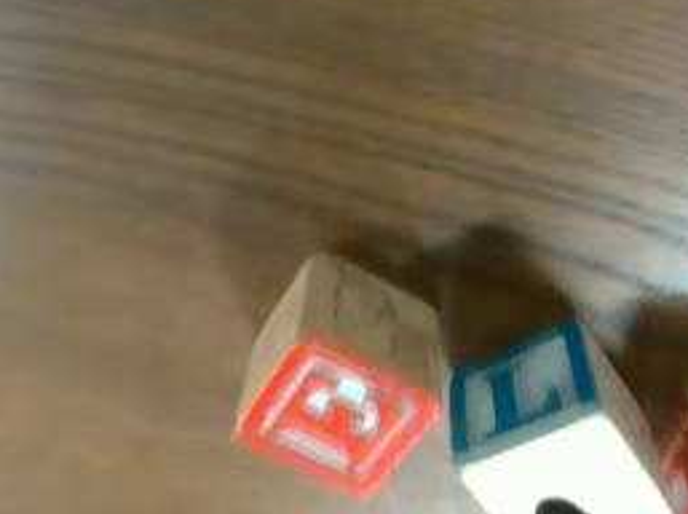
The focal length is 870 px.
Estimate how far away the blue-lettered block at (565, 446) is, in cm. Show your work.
Real size ≈ 3.7 cm
Opposite edges: (468, 488), (640, 414)
Size in the image = √((640 − 468)² + (488 − 414)²) = 187 px
Depth = focal length × real size / size in the image = 870 × 3.7 / 187 = 17.2 cm
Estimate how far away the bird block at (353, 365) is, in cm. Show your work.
Real size ≈ 4.1 cm
Opposite edges: (301, 470), (393, 286)
Size in the image = √((393 − 301)² + (470 − 286)²) = 206 px
Depth = focal length × real size / size in the image = 870 × 4.1 / 206 = 17.3 cm
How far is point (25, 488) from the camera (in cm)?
23.3
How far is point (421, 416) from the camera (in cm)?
16.1
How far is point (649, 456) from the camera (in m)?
0.169
